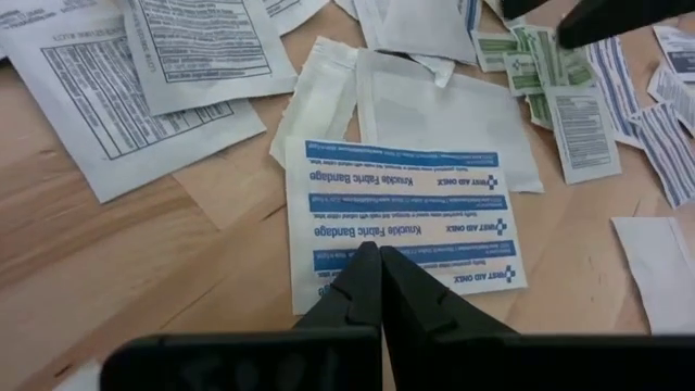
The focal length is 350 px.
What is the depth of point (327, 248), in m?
0.11
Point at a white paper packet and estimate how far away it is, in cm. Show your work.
Pixel: (211, 59)
Endpoints: (133, 58), (276, 34)
Size in the image = sqrt((276 - 133)^2 + (58 - 34)^2) = 145 px
Actual size: about 4.6 cm
Depth = focal length * actual size / size in the image = 350 * 4.6 / 145 = 11.1 cm
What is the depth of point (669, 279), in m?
0.17
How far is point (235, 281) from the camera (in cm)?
9.4
